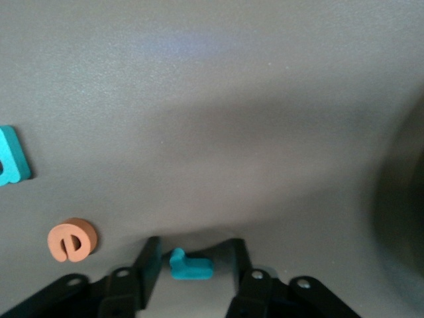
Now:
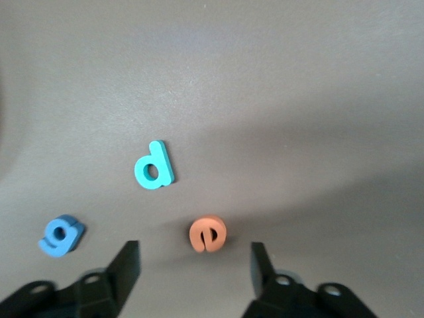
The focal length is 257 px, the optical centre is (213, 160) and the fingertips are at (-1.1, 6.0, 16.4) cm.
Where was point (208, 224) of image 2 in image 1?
[70, 231]
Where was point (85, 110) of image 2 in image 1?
out of view
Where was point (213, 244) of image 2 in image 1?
[77, 253]
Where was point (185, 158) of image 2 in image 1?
[45, 148]
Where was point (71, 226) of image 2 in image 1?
out of view
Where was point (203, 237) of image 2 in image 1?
[64, 245]
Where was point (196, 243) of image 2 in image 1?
[56, 252]
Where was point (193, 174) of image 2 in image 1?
[58, 169]
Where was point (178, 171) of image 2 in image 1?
[35, 165]
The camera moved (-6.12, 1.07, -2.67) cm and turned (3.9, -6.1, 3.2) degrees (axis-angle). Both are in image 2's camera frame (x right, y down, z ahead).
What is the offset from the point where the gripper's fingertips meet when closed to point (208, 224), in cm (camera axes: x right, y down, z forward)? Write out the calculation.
In image 1: (70, 231)
Lens distortion: small
With the camera's turn undone = (70, 231) rotated by (-3.9, 6.1, -3.2) degrees = (106, 253)
Disparity in x = 106 - 208 = -102 px
Pixels from centre = 106 - 213 = -107 px
Depth = (focal length * move right - pixels from centre * move ahead) / disparity = (257 * (-6.12) - (-107) * (-2.67)) / (-102) = (-1572.84 - 285.69) / (-102) = -1858.53 / (-102) = 18.2 cm
Right of the camera = (x - centre x) * depth / focal length = (208 - 213) * 18.2 / 257 = -0.4 cm
Down from the camera = (y - centre y) * depth / focal length = (224 - 160) * 18.2 / 257 = 4.5 cm
Offset = (right, down, depth) - fingertips = (-0.4, 4.5, 18.2) - (-1.1, 6.0, 16.4) = (0.7, -1.5, 1.8) cm
Between the fingers? no
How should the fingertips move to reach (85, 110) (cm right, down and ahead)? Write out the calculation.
In image 1: out of view, so can't triangulate
Depth by eye ~ 18.5 cm
Right of the camera = (x - centre x) * depth / focal length = (85 - 213) * 18.5 / 257 = -9.2 cm
Down from the camera = (y - centre y) * depth / focal length = (110 - 160) * 18.5 / 257 = -3.6 cm
Offset = (right, down, depth) - fingertips = (-9.2, -3.6, 18.5) - (-1.1, 6.0, 16.4) = (-8.1, -9.6, 2.1) cm
Between the fingers? no
